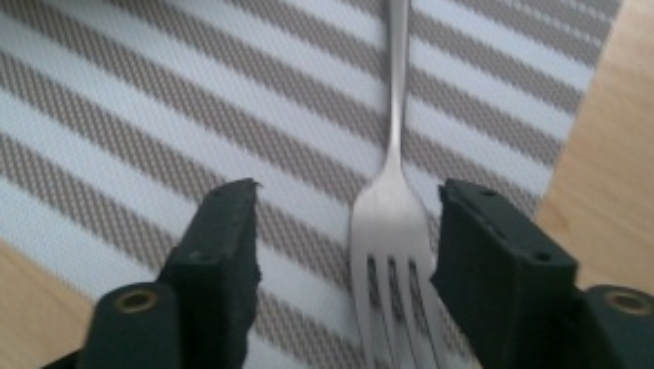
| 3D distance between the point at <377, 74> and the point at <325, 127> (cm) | 2.7 |
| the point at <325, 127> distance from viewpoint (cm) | 15.6 |
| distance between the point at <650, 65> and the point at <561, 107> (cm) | 4.1 |
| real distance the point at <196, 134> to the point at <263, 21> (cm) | 4.9 |
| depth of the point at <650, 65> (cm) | 17.8 |
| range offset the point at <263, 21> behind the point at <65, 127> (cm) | 2.2 |
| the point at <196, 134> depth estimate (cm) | 15.0 |
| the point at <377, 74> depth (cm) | 16.5 |
